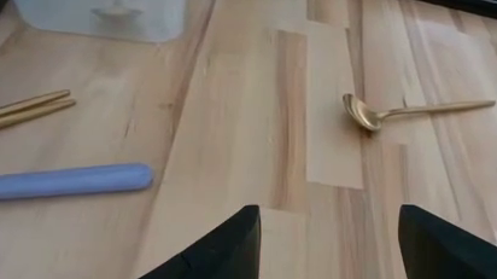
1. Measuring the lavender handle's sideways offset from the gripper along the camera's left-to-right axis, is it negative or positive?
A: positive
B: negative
B
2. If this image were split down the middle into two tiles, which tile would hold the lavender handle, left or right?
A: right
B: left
B
